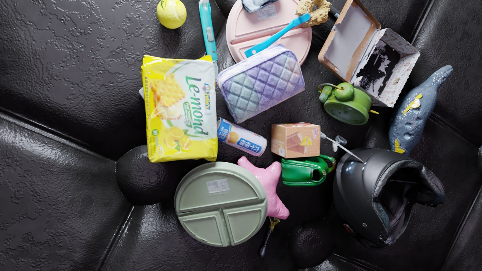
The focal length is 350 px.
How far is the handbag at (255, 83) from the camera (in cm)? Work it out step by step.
Endpoints: (224, 100), (298, 63)
True size ≈ 19.6 cm
Apparent size = √((298 − 224)² + (100 − 63)²) = 83 px
Distance from the camera = focal length × true size / apparent size = 350 × 19.6 / 83 = 82.7 cm
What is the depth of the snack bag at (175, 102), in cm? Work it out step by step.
Endpoints: (179, 59), (179, 160)
True size ≈ 22.7 cm
Apparent size = 160 − 59 = 101 px
Distance from the camera = focal length × true size / apparent size = 350 × 22.7 / 101 = 78.7 cm
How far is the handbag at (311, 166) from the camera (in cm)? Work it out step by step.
Endpoints: (281, 173), (334, 168)
True size ≈ 13.5 cm
Apparent size = √((334 − 281)² + (173 − 168)²) = 53 px
Distance from the camera = focal length × true size / apparent size = 350 × 13.5 / 53 = 89.2 cm
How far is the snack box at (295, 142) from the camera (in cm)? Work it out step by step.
Endpoints: (271, 139), (320, 139)
True size ≈ 12.5 cm
Apparent size = 320 − 271 = 49 px
Distance from the camera = focal length × true size / apparent size = 350 × 12.5 / 49 = 89.3 cm
